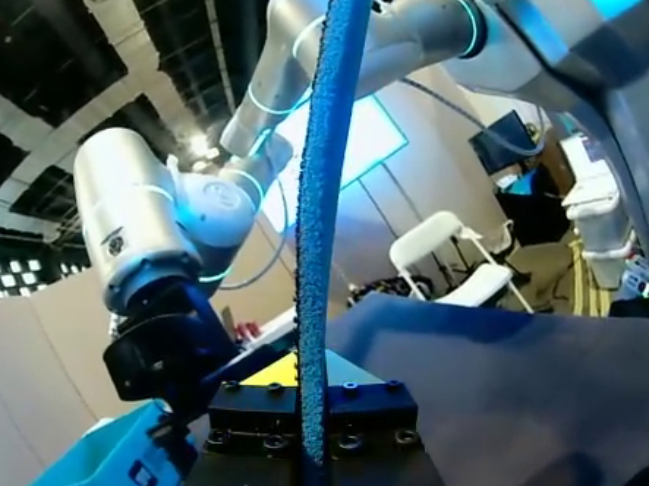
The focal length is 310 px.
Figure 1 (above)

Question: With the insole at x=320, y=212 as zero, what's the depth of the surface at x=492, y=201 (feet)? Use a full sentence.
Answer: Relative to the camera, the surface at x=492, y=201 is deeper than the insole at x=320, y=212 by 7.5ft.

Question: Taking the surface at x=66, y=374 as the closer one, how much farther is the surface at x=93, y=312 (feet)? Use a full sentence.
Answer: Compared with the surface at x=66, y=374, the surface at x=93, y=312 is farther from the lens by 1.4ft.

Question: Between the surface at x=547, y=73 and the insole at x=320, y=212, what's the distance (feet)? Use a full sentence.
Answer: A straight line from the surface at x=547, y=73 to the insole at x=320, y=212 would be 1.6ft long.

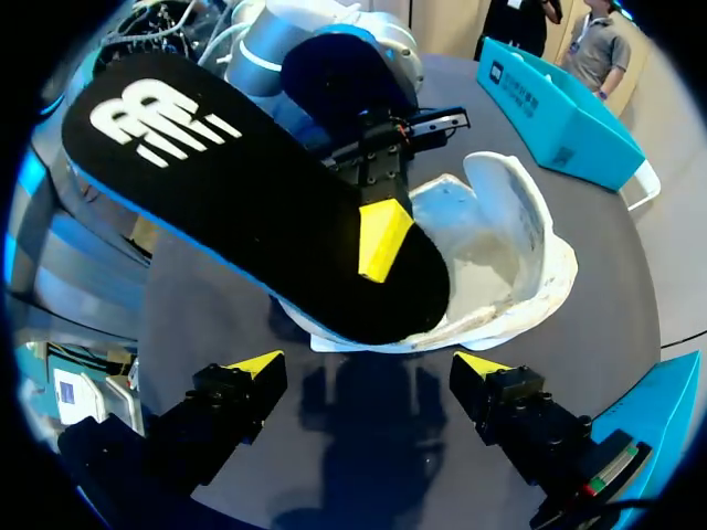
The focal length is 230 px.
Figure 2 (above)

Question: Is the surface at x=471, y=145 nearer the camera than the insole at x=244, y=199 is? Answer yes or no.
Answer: no

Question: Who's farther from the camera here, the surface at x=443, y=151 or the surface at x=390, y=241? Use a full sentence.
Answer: Of the surface at x=443, y=151 and the surface at x=390, y=241, the more distant from the viewpoint is the surface at x=443, y=151.

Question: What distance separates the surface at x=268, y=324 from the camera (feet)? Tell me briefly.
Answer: The depth of the surface at x=268, y=324 is 0.7ft.

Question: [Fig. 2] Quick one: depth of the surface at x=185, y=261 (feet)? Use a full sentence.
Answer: The z-distance from the camera to the surface at x=185, y=261 is 0.8ft.

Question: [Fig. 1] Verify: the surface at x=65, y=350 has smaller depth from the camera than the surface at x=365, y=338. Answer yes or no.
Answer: no

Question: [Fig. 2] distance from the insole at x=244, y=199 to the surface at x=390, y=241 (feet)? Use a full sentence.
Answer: The insole at x=244, y=199 and the surface at x=390, y=241 sit about 0.2ft from each other.

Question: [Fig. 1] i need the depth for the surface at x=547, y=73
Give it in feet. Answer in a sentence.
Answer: The camera's distance to the surface at x=547, y=73 comes out to 1.1ft.

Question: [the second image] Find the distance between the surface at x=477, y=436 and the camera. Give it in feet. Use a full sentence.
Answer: The surface at x=477, y=436 has a depth from the camera of 0.6ft.

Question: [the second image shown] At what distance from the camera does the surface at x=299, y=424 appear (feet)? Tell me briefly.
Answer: Measured from the camera, the surface at x=299, y=424 is 0.6ft away.

